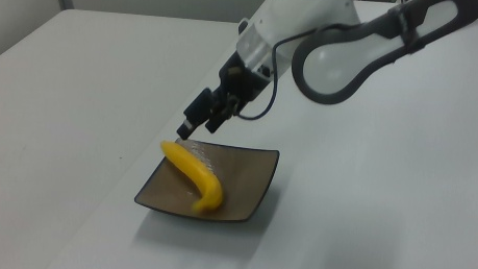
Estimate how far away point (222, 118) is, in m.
1.11
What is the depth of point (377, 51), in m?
0.83
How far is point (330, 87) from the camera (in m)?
0.85
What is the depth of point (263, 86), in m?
1.00
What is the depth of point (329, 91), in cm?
85.8
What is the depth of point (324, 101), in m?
0.88
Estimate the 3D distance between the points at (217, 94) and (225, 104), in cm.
2.7
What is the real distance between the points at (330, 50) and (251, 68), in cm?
17.3
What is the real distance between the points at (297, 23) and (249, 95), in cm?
14.2
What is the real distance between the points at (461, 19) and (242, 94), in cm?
34.5
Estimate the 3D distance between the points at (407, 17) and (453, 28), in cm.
6.0
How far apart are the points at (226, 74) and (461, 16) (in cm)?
36.0
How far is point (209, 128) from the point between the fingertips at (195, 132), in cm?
4.4
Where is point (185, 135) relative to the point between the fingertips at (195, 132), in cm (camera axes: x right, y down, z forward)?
-1.2, 0.6, -5.2
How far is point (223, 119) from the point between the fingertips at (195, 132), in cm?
5.7
